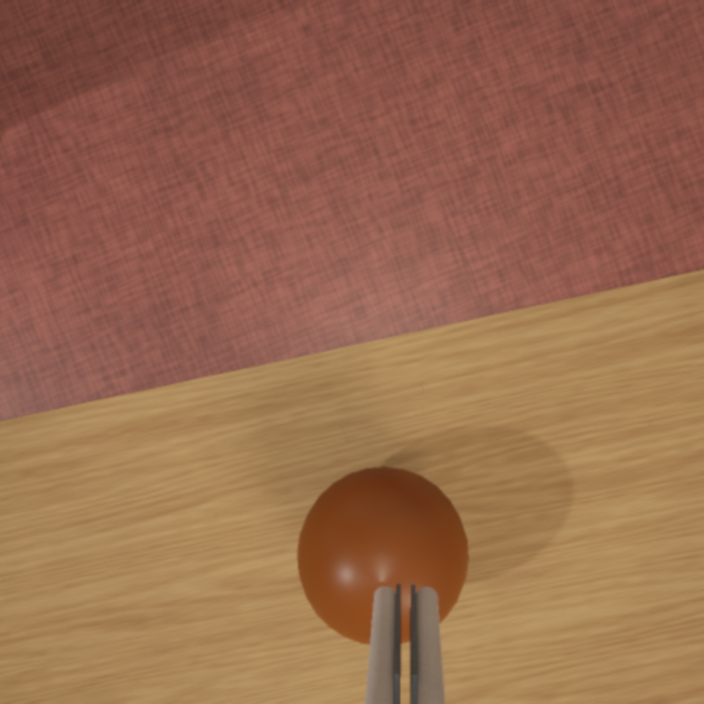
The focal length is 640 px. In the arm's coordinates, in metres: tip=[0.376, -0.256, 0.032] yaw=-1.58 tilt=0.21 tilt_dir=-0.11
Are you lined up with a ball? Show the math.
Ball: pixel (380, 547)
Where the gripper would land: (400, 506)
Gap right in the picture ≈ -0.007 m
Gap up in the picture ≈ -0.012 m
Picture right, in the arm's axes = (cos(yaw), sin(yaw)) = (cos(-1.58), sin(-1.58)) = (-0.009, -1.000)
Picture up, in the arm's axes = (-sin(yaw), cos(yaw)) = (1.000, -0.009)
Move = gap right · picture right + gap up · picture up = -0.007 · (-0.009, -1.000) + (-0.012) · (1.000, -0.009) = (-0.012, 0.007) m
Target = tip + move = (0.376, -0.256) + (-0.012, 0.007) = (0.364, -0.249) m
Distance to move = √((-0.012)² + 0.007²) = 0.014 m
Lined up (within 0.02 m)? 0.014 < 0.02, so yes
